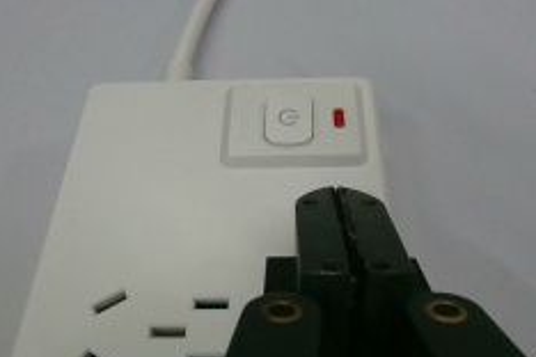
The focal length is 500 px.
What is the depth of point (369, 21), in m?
0.196
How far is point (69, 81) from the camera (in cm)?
18.4
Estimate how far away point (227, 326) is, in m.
0.107
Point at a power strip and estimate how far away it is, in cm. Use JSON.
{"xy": [152, 257], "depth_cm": 11.7}
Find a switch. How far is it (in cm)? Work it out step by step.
Pixel: (287, 122)
Opposite edges: (264, 120), (312, 120)
Apparent span = 312 − 264 = 48 px
Physical span ≈ 1.3 cm
Depth = focal length × physical span / apparent span = 500 × 1.3 / 48 = 13.5 cm
